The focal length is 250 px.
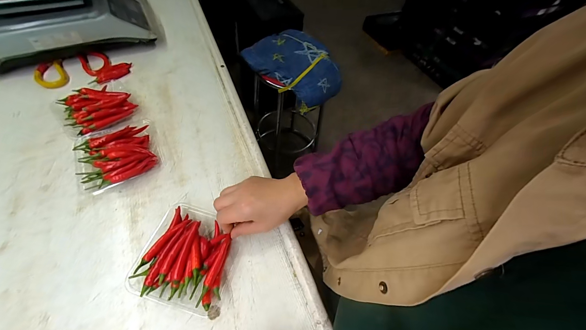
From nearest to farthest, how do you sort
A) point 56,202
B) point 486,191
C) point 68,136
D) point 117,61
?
point 486,191, point 56,202, point 68,136, point 117,61

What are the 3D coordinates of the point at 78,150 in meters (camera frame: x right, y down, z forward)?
(-0.367, -0.025, 0.430)

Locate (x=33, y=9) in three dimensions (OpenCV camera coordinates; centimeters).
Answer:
(-52.6, -31.5, 51.0)

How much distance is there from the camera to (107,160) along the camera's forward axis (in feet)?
1.343

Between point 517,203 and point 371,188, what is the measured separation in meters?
0.216

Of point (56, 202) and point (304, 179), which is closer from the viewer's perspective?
point (304, 179)

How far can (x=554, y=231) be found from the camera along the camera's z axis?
0.415 feet

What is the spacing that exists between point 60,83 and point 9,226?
332 millimetres

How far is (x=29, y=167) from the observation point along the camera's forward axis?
0.426 meters

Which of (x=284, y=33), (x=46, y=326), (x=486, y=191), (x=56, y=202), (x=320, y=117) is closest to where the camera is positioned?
(x=486, y=191)

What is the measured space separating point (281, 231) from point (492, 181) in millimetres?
279

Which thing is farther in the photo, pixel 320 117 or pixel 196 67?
pixel 320 117

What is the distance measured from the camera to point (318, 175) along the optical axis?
326 millimetres

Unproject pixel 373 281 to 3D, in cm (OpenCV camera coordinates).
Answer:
(7.4, 10.6, 22.8)

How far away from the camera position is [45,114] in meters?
0.487

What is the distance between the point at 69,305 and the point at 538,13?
8.560 feet

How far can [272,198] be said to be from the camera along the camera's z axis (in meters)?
0.328

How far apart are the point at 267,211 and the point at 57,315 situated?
0.289 m

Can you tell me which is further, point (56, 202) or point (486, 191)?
point (56, 202)

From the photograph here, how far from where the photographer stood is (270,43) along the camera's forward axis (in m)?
1.002

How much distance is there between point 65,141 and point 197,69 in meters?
0.309

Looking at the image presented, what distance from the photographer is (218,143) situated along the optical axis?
483 mm

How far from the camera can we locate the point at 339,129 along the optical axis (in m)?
1.658
